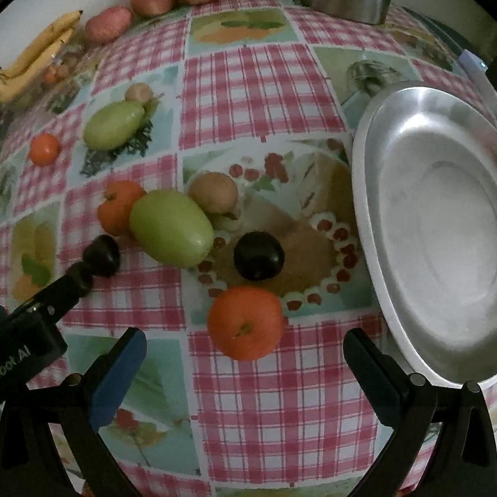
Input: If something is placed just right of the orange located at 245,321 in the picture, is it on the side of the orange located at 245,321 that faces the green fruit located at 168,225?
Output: no
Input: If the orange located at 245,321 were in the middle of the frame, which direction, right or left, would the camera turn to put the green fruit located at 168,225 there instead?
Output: left
